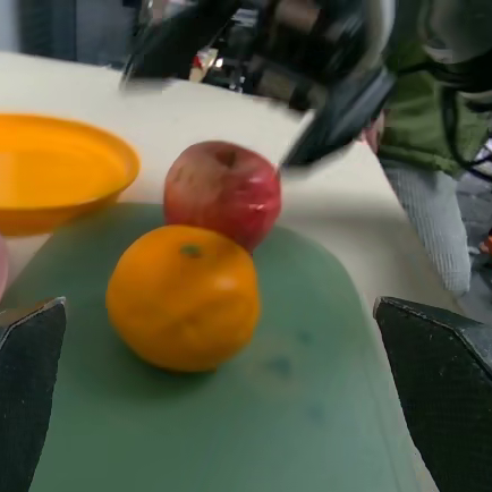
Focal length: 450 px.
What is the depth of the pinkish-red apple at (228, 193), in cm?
28.5
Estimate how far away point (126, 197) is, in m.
0.372
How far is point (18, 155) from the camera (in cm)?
40.6
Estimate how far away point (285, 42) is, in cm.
21.1
